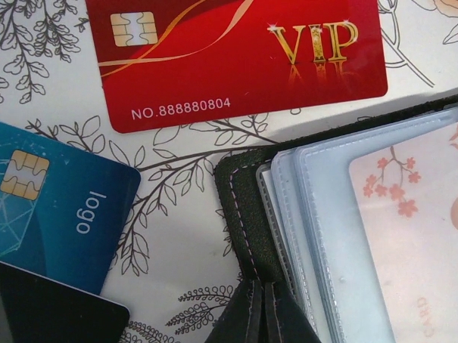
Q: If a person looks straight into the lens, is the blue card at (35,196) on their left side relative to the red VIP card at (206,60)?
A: no
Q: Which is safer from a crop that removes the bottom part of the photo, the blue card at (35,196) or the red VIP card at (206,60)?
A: the red VIP card
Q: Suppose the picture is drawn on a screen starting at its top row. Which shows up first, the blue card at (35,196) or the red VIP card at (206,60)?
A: the red VIP card
